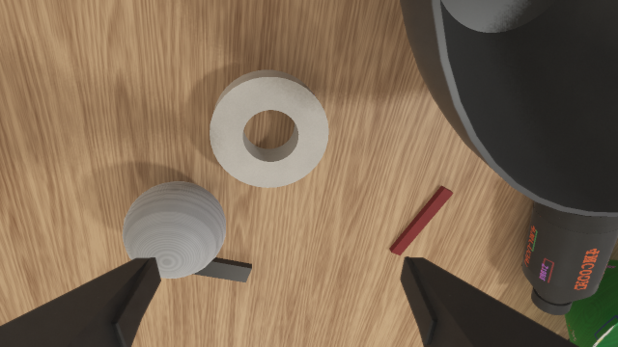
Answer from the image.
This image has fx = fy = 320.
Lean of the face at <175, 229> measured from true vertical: 53°
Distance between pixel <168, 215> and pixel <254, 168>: 5.4 centimeters
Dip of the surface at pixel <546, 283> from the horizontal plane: 63°
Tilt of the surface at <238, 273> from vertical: 90°
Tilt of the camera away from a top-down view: 30°
